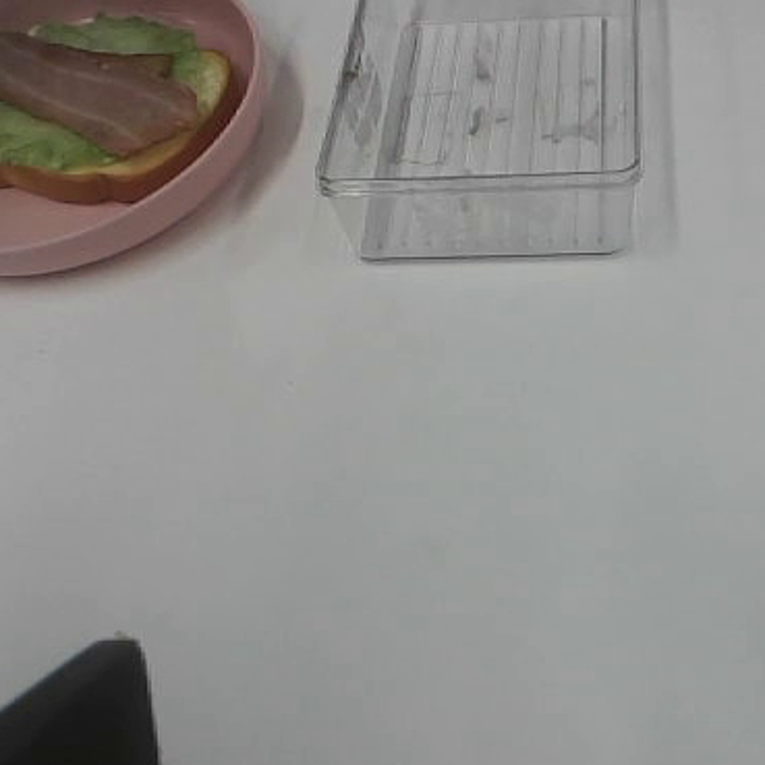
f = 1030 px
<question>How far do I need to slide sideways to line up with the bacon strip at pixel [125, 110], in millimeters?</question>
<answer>159 mm left.</answer>
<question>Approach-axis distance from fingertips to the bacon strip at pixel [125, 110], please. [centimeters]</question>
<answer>39.6 cm.</answer>
